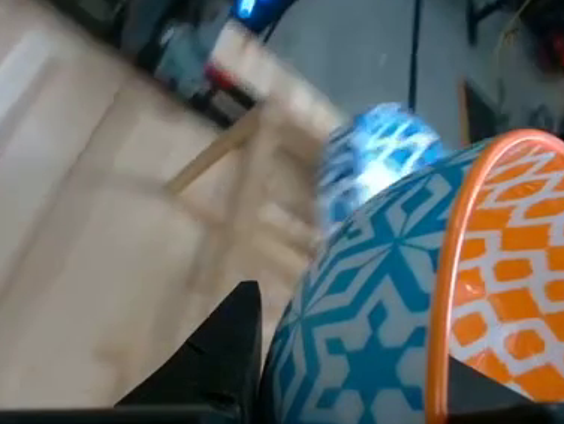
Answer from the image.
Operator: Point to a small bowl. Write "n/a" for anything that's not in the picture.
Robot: (527, 288)
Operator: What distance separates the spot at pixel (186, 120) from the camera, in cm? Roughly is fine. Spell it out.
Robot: Fifty-five centimetres
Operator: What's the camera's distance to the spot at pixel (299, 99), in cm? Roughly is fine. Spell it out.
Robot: Sixty-nine centimetres
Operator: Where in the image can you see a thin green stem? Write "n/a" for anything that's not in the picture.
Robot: n/a
